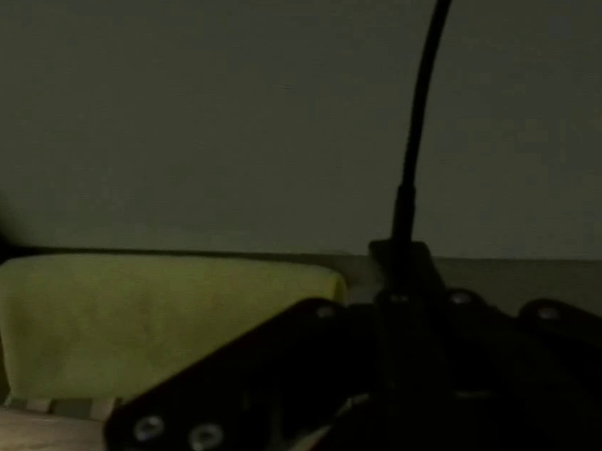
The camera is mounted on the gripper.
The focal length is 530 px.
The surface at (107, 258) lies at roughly 12.3 inches from the camera.
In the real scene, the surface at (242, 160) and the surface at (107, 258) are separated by 4.7 inches, point to point.
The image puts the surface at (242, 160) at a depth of 9.7 inches.
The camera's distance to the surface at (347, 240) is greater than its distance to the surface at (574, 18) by 4.1 inches.
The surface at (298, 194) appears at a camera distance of 10.0 inches.
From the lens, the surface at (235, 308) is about 11.4 inches away.
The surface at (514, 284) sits 10.6 inches from the camera.
